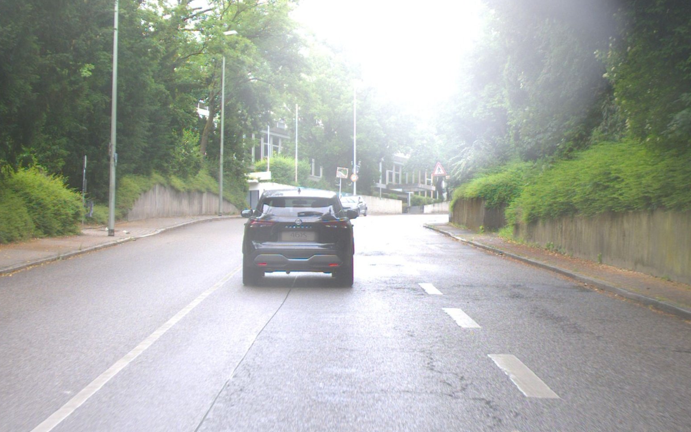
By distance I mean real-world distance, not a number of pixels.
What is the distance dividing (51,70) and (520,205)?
18.0 metres

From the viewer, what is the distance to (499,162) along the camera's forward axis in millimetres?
64732

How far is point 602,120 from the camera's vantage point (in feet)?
142

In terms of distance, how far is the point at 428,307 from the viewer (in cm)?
1991

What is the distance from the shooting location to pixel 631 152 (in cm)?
3261

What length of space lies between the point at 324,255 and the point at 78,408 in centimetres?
1327

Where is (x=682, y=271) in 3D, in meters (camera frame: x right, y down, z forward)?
(5.93, 0.97, 26.79)

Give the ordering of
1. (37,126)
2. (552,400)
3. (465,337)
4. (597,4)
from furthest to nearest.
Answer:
(37,126), (597,4), (465,337), (552,400)

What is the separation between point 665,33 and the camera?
23996 millimetres

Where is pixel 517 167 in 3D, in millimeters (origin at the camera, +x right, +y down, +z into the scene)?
(7202, -1995, 63585)

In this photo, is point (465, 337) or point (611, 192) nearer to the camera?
point (465, 337)

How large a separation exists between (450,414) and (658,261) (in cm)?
1902

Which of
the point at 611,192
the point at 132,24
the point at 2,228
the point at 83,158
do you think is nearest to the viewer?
the point at 611,192

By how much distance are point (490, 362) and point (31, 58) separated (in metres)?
23.1

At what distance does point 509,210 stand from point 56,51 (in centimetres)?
2493

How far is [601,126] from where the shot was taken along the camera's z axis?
1699 inches

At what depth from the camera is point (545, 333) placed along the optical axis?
16.7 metres

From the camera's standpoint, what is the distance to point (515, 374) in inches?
503

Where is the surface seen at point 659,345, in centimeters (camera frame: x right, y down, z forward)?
(322, 132, 1561)

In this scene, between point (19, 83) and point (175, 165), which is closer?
point (19, 83)

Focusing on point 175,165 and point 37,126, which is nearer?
point 37,126

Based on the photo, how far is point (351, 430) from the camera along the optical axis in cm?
993

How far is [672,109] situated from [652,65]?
87 cm
